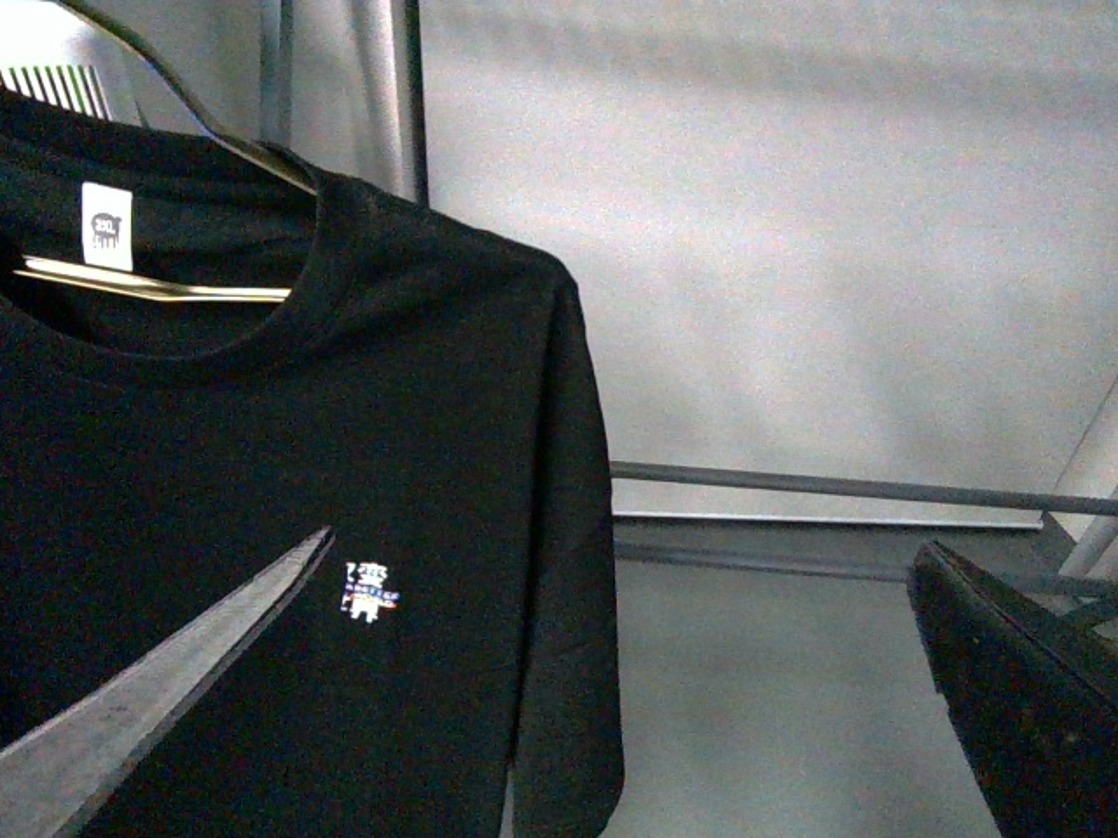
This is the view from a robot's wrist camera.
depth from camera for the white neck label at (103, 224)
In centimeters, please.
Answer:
Its depth is about 27.4 centimeters.
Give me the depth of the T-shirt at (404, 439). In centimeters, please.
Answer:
The T-shirt at (404, 439) sits about 32.6 centimeters away.
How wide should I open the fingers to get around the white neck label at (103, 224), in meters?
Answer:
0.019 meters, roughly.
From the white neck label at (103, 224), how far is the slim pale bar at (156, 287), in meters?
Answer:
They're about 0.030 meters apart.
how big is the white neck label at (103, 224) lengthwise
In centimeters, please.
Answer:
3.2 centimeters.
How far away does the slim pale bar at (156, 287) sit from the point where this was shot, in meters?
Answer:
The camera is 0.283 meters from the slim pale bar at (156, 287).
